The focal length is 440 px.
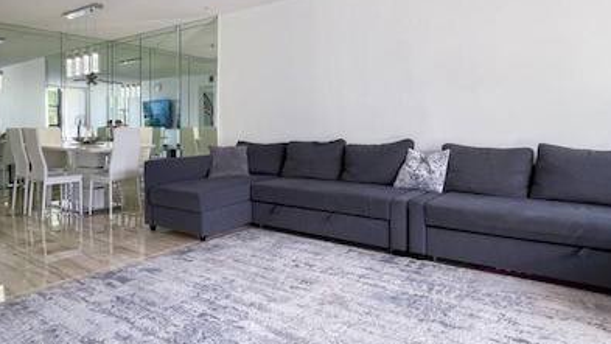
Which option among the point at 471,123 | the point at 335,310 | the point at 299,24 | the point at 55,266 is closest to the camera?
the point at 335,310

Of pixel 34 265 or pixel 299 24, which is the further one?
pixel 299 24

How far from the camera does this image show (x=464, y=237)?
320 centimetres

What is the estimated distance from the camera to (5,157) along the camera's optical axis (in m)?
6.27

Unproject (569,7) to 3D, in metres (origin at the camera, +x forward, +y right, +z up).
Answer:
(3.56, 2.10, 1.32)

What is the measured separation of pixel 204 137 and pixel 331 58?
8.09 ft

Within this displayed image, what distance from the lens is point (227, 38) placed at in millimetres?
5810

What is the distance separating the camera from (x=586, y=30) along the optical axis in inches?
138

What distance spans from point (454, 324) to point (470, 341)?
0.18m

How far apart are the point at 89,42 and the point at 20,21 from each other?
1.37m

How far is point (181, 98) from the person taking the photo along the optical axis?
678 cm

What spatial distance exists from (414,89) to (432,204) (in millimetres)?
1448

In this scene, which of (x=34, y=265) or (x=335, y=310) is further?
(x=34, y=265)

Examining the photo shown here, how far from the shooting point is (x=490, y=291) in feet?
9.20

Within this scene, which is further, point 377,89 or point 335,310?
point 377,89

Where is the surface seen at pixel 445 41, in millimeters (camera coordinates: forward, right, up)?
(4121, 1299, 1227)

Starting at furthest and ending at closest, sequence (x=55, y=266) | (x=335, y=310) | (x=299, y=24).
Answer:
1. (x=299, y=24)
2. (x=55, y=266)
3. (x=335, y=310)

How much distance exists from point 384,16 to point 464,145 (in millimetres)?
1538

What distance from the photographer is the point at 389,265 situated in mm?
3293

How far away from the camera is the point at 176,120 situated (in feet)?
22.7

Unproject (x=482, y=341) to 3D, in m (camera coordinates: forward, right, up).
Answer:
(2.16, 0.85, -0.81)

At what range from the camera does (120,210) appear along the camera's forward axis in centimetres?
516

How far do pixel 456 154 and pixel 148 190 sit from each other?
2.86 m
